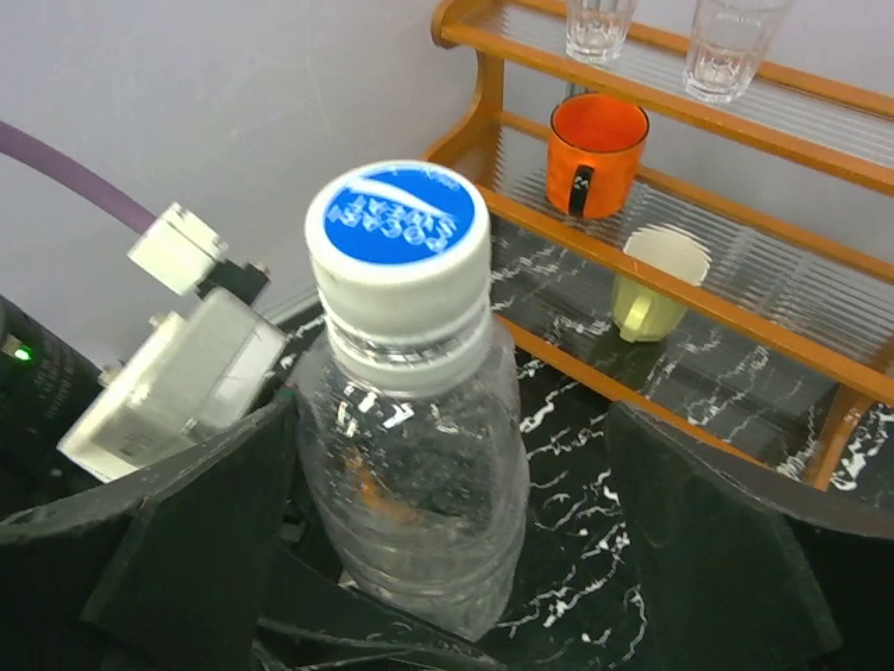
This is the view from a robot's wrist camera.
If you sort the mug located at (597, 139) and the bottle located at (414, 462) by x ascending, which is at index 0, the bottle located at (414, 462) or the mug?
the bottle
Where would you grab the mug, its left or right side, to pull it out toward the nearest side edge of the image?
right
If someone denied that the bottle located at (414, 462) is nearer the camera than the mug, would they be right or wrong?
wrong
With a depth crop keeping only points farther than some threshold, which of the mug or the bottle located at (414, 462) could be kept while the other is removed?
the mug
